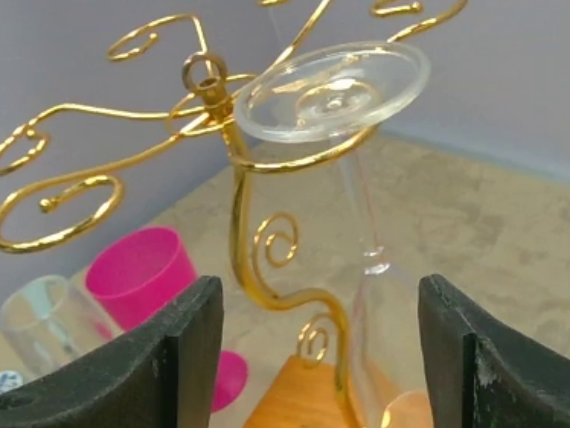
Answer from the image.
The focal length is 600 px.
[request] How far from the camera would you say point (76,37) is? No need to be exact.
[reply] 31in
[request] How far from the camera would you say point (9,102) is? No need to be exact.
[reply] 30in
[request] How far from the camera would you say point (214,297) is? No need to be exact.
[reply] 5in
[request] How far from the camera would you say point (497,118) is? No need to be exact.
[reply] 28in
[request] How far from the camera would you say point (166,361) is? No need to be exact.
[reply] 4in
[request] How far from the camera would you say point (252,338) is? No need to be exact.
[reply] 24in
